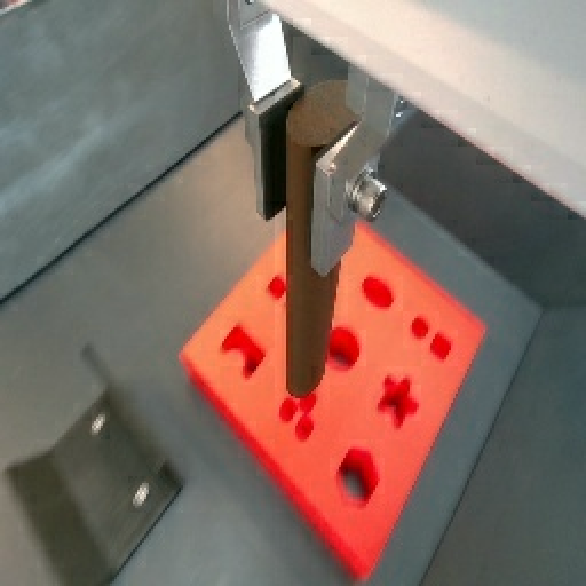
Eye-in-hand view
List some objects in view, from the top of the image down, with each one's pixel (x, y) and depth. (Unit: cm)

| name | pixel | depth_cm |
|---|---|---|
| red shape sorting board | [351, 454] | 34.0 |
| black metal bracket | [90, 500] | 34.5 |

